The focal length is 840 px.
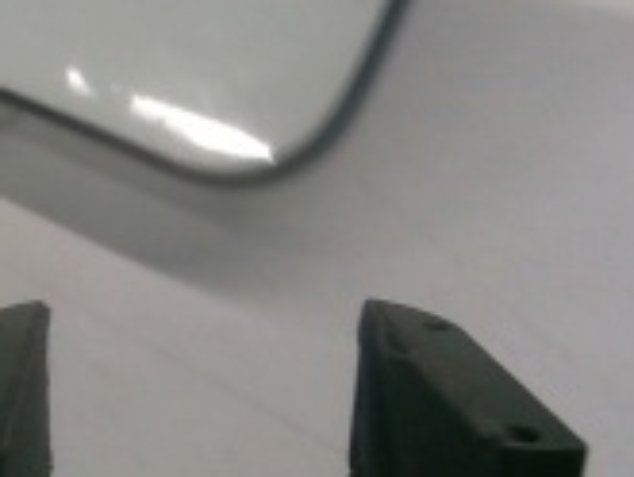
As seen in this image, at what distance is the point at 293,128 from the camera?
0.645 ft

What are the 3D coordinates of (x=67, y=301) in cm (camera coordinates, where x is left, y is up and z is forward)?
(6.2, -1.6, 20.3)

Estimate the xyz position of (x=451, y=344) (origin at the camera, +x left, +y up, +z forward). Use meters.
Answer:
(-0.014, -0.012, 0.095)

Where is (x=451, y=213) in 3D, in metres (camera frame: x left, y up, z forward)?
(-0.035, 0.006, 0.248)

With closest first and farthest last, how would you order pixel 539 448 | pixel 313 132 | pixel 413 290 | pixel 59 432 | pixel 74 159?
pixel 539 448 < pixel 59 432 < pixel 313 132 < pixel 413 290 < pixel 74 159

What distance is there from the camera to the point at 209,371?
0.193 metres

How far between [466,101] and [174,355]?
0.142 meters

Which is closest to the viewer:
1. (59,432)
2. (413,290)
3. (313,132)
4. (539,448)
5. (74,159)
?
(539,448)

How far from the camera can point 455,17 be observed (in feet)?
1.079

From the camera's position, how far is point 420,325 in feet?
0.326

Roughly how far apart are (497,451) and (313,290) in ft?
0.471

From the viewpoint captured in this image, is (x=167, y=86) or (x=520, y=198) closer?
(x=167, y=86)

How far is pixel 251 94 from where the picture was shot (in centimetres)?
20.0

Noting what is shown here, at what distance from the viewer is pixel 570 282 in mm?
233

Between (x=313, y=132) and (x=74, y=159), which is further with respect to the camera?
(x=74, y=159)

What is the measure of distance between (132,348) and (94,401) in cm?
1.8

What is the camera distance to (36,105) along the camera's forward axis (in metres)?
0.211

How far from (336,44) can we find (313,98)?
0.043 ft

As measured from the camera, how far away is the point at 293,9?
0.202m

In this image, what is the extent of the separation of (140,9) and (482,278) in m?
0.111

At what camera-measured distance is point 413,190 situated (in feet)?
0.831

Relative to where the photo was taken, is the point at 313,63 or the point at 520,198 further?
the point at 520,198

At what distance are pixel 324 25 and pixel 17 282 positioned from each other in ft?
0.319
